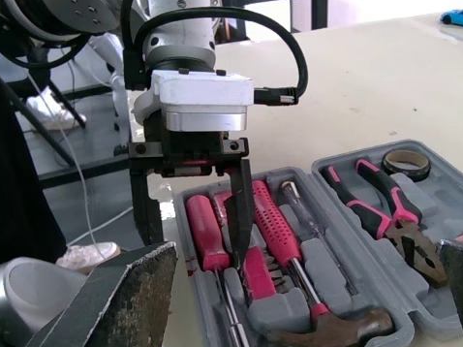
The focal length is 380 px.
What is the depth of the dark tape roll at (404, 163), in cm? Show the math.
True size ≈ 4.2 cm
Edge pixels: (383, 157), (429, 170)
Size in the image = √((429 - 383)² + (170 - 157)²) = 48 px
Depth = focal length · true size / size in the image = 380 · 4.2 / 48 = 33.2 cm
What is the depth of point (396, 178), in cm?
33.3
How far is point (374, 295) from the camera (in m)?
0.24
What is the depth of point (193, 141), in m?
0.23
